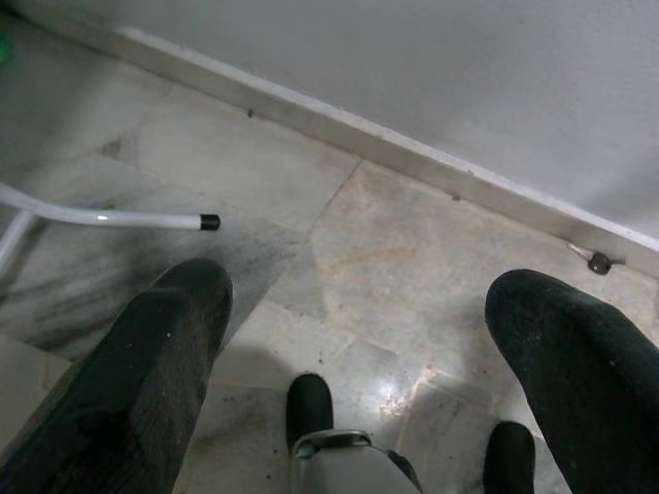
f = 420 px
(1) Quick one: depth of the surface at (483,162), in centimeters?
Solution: Roughly 62.3 centimeters.
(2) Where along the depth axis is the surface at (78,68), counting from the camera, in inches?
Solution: Roughly 33.3 inches.
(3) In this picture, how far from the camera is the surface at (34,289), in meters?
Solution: Roughly 0.673 meters.
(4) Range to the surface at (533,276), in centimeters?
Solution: Roughly 9.0 centimeters.
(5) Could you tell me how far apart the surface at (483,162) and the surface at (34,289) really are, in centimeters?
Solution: Roughly 73.7 centimeters.
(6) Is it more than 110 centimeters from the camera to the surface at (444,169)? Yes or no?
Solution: No.
